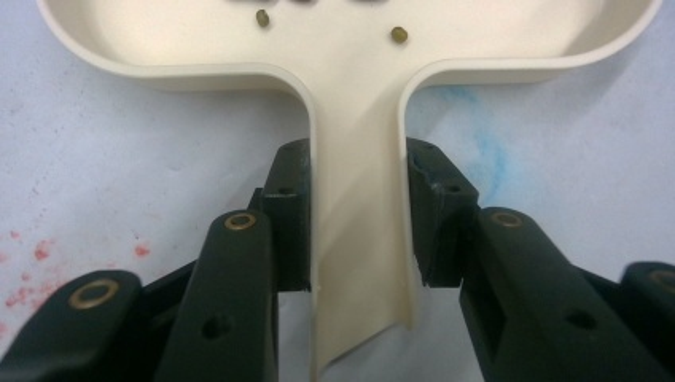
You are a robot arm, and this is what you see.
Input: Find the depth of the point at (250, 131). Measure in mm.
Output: 110mm
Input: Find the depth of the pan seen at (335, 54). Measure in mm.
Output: 101mm
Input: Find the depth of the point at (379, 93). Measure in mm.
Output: 99mm
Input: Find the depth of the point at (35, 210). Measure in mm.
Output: 110mm
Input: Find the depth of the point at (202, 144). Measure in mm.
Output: 110mm
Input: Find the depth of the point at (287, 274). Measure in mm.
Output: 73mm
